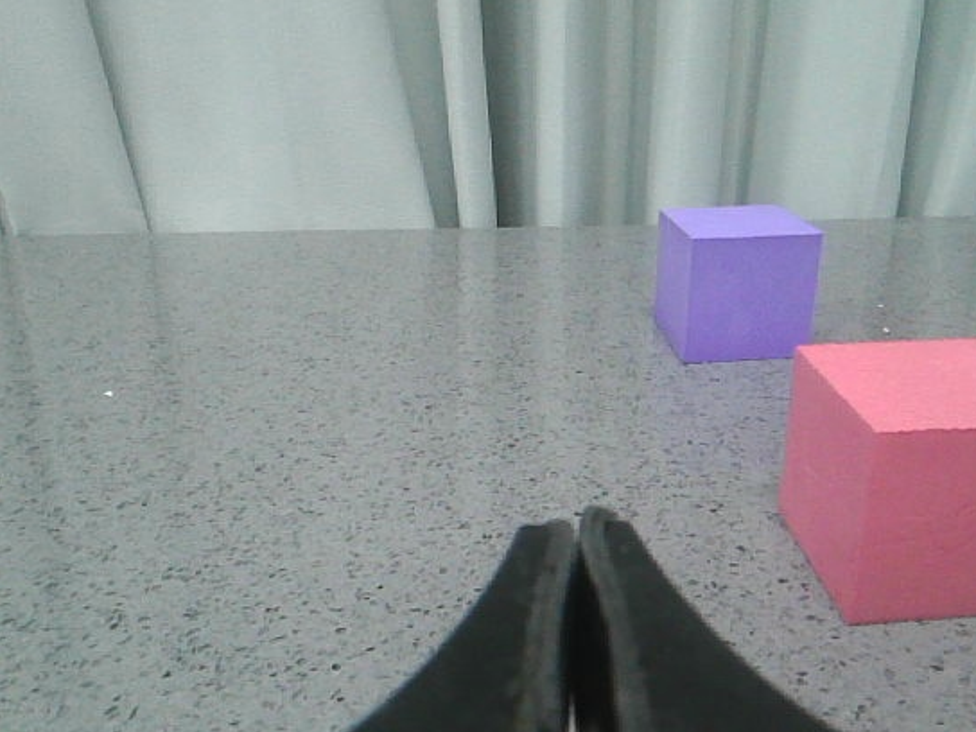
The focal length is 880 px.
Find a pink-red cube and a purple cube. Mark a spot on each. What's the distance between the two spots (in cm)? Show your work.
Pink-red cube: at (935, 474), depth ≈ 22.3 cm
Purple cube: at (738, 278), depth ≈ 39.4 cm
Difference in the image plane ≈ 7.0 cm
Depth difference = 39.4 − 22.3 = 17.1 cm
Distance = √(difference in the image plane² + depth difference²) = √(7.0² + 17.1²) = 18.5 cm
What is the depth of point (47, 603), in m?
0.25
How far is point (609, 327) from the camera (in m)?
0.45
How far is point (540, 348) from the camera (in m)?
0.42
